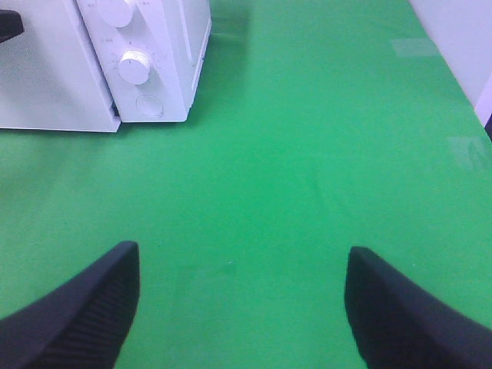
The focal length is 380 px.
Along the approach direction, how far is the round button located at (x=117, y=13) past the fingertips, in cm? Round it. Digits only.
34
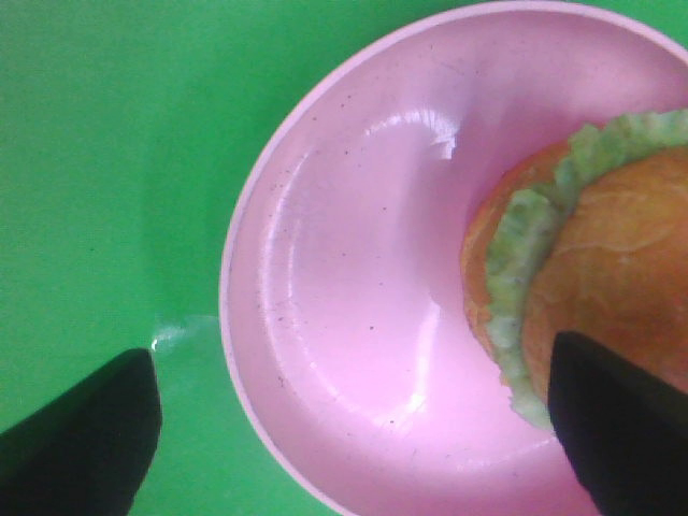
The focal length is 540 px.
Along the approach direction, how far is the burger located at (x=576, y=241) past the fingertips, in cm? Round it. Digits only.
4
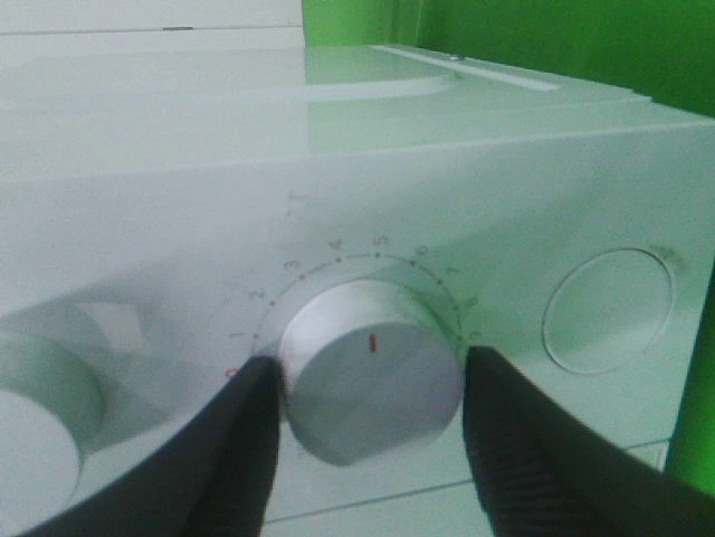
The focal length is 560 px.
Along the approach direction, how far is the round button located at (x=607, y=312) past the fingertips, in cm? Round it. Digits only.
2
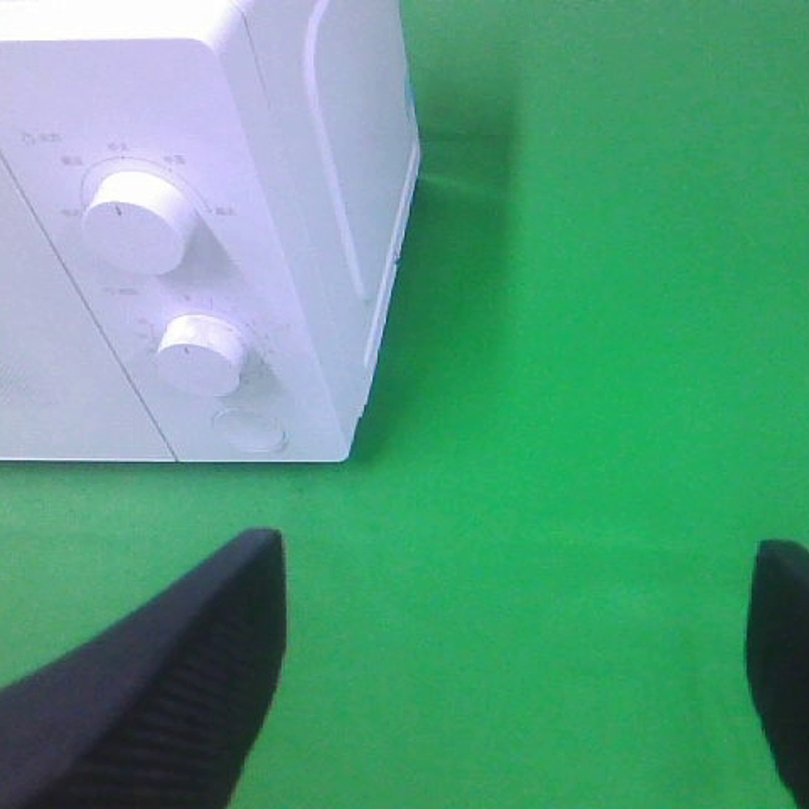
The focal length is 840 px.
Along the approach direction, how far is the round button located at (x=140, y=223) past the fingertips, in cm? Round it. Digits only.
21
